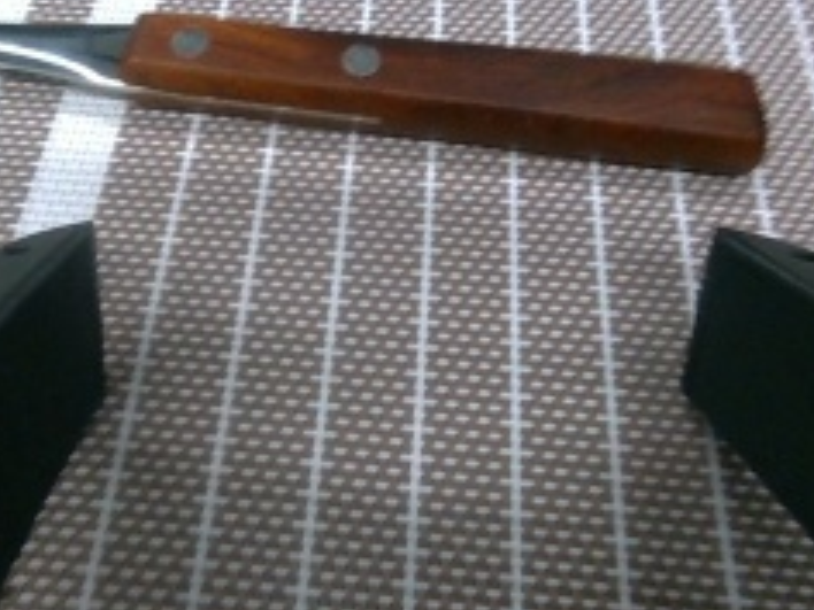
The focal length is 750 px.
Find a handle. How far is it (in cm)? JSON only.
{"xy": [612, 108], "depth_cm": 11.1}
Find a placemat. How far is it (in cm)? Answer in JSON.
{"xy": [398, 460], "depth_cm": 9.7}
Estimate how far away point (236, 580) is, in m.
0.090
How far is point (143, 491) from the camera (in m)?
0.095
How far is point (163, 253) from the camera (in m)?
0.111
